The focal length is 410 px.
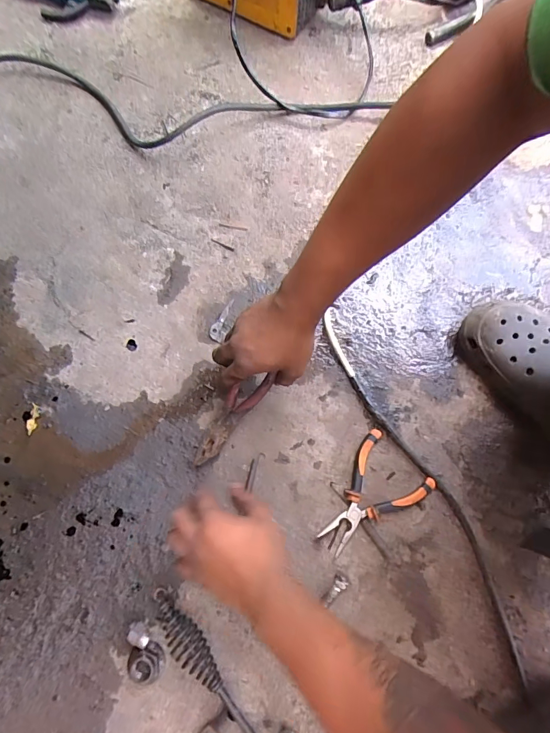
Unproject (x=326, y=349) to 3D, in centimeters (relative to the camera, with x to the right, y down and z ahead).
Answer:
(6.8, -2.2, 54.6)

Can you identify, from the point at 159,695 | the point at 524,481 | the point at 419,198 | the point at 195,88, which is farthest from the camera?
the point at 195,88

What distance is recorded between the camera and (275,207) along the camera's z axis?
61.1 cm

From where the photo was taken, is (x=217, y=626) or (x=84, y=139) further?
(x=84, y=139)

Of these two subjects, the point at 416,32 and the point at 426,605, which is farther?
the point at 416,32

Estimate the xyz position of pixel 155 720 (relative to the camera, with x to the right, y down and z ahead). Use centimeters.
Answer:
(-12.8, 37.9, 43.3)

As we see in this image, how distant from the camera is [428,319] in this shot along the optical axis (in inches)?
22.01

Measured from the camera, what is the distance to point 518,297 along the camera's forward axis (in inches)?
22.41

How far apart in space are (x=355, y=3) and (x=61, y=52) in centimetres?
49.1

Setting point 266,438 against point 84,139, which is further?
point 84,139

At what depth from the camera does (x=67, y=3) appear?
2.254 ft

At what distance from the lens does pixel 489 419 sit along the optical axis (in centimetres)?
52.0

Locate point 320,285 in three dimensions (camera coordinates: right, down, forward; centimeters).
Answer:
(4.1, -7.3, 37.1)

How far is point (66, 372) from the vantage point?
54.0 cm

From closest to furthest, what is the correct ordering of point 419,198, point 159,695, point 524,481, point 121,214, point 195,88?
1. point 419,198
2. point 159,695
3. point 524,481
4. point 121,214
5. point 195,88

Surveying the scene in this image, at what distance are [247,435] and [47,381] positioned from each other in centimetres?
27.4

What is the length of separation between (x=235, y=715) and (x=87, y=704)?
0.535ft

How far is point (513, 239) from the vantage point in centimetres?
59.2

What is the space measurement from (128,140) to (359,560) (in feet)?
2.238

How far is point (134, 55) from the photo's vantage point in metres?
0.687

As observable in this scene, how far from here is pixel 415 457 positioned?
20.18 inches

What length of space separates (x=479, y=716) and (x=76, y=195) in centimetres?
72.3

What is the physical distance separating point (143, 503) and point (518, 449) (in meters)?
0.467
